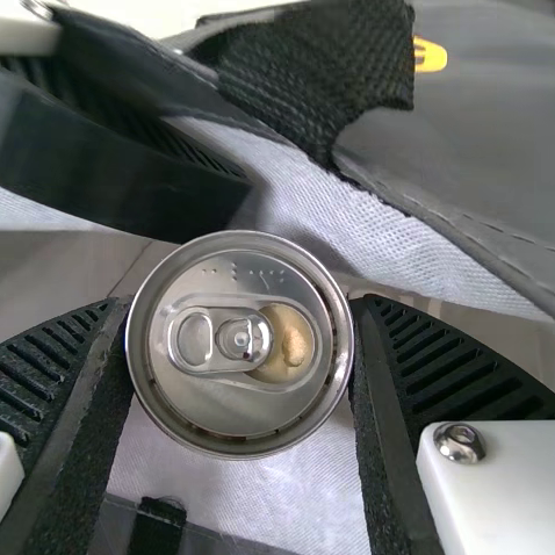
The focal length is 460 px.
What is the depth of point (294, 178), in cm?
12.6
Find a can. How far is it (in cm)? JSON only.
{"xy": [239, 339], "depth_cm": 10.4}
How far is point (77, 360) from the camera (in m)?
0.091
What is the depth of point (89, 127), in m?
0.095
